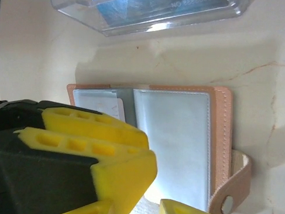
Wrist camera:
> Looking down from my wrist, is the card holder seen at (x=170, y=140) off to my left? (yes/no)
No
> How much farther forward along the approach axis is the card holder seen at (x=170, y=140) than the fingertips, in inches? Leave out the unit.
2.8
